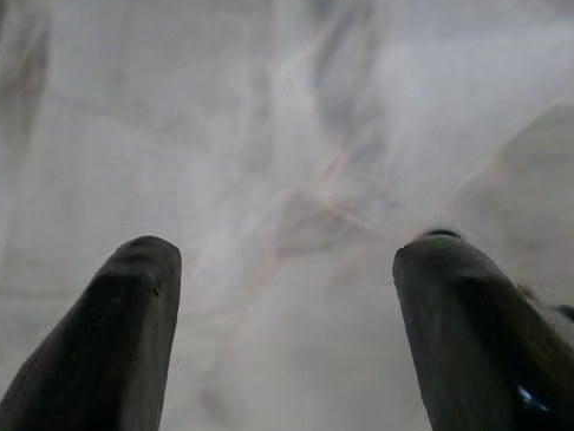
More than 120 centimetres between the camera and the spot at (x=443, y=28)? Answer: No.
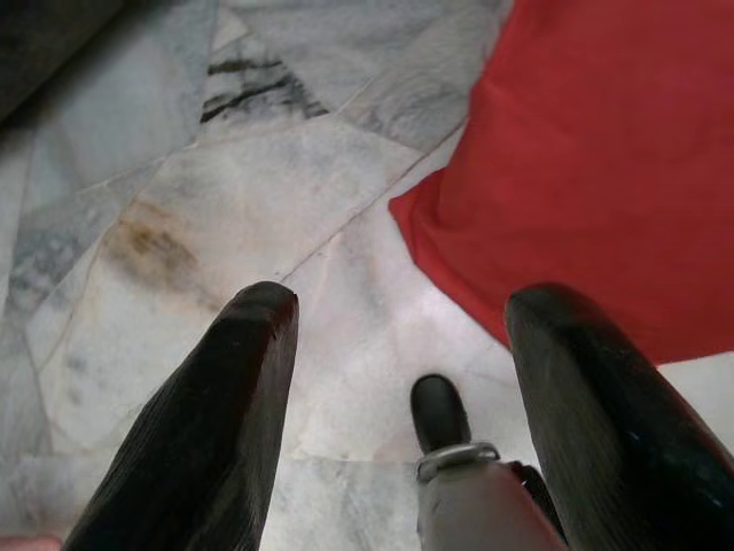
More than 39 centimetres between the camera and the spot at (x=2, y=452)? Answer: Yes.
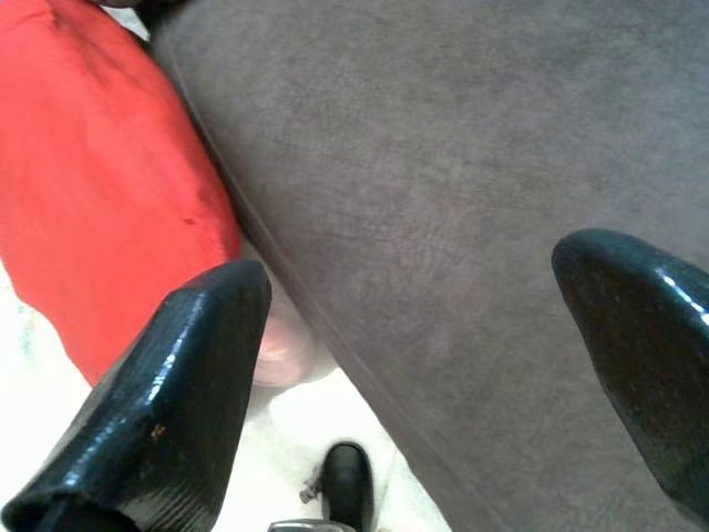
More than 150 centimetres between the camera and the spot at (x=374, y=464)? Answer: No.
